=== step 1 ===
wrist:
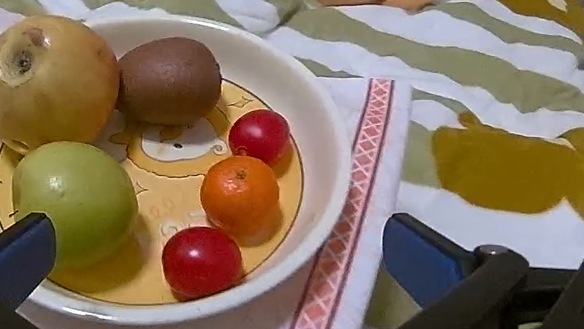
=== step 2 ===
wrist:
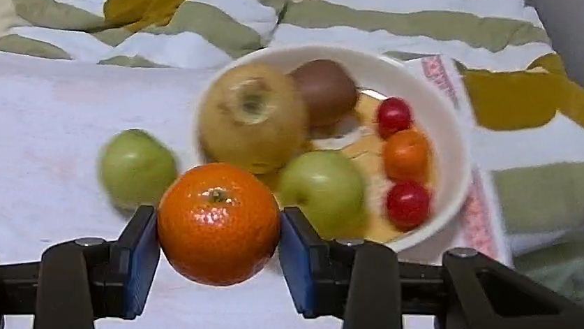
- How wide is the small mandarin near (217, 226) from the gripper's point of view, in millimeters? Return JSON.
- {"answer_mm": 32}
